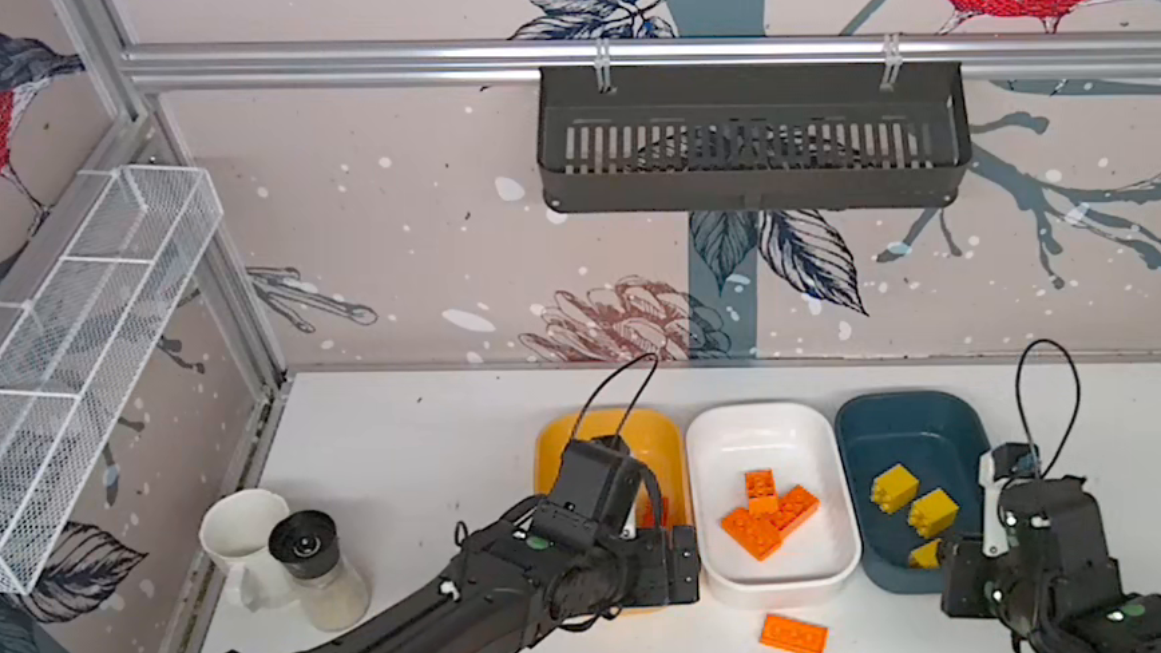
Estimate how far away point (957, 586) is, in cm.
79.9
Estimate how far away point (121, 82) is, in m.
0.94
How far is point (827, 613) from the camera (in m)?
1.01
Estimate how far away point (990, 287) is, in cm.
120.4
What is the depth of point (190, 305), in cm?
111.1
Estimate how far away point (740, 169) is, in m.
1.07
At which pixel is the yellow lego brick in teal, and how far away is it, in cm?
(899, 485), 107.5 cm
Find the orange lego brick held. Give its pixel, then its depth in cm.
(769, 513), 105.4 cm
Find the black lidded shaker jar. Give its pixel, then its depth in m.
(306, 539), 0.928 m
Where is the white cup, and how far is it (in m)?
(237, 530), 0.958 m
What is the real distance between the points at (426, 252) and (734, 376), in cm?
41.9
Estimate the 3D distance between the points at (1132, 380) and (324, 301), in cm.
101.8
